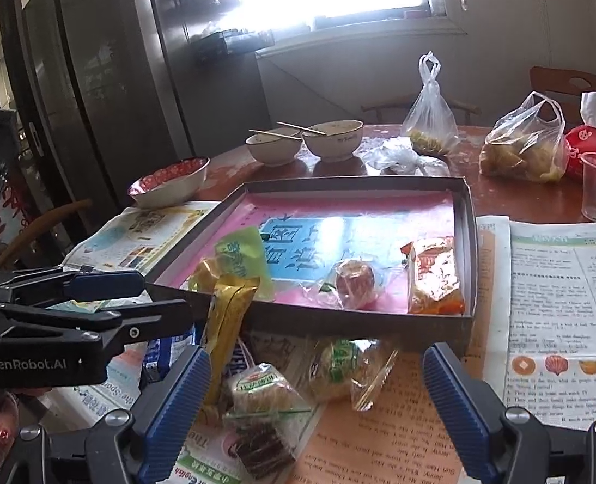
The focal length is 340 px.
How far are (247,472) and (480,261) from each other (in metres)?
0.269

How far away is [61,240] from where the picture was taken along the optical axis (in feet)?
5.232

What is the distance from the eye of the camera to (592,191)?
0.289m

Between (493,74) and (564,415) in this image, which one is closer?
(564,415)

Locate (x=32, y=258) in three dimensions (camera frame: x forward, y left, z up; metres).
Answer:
(1.506, 1.559, -0.069)

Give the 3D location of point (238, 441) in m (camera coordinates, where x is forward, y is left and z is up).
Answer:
(0.171, 0.037, -0.117)

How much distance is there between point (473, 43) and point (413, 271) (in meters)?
1.273

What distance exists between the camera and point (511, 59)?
98.3 centimetres

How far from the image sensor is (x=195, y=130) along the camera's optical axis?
1.093m

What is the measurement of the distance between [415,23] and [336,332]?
1.338 m

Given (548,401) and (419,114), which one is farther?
(419,114)

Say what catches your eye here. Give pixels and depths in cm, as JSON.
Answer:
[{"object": "dark brown snack", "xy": [263, 445], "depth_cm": 16.5}, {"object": "green-wrapped pastry", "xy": [345, 363], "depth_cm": 19.3}]

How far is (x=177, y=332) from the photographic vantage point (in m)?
0.159

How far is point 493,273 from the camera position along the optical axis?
267 millimetres

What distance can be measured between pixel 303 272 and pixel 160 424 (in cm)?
25.0

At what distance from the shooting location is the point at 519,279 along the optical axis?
10.06 inches

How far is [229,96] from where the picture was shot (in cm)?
123.0

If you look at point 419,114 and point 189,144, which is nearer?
point 419,114
